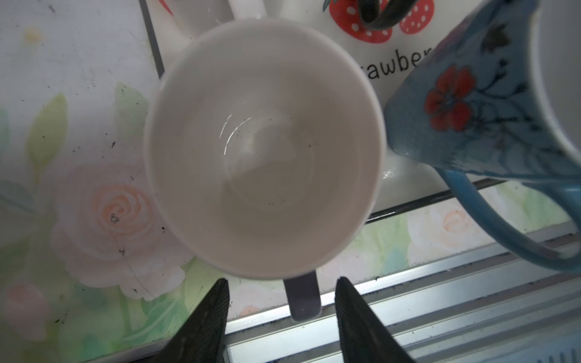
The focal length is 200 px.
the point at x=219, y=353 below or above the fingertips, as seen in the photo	below
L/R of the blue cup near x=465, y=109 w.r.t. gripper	right
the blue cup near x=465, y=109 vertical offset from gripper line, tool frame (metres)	up by 0.073
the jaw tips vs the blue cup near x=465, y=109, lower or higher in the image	lower
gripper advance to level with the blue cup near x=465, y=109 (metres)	0.020
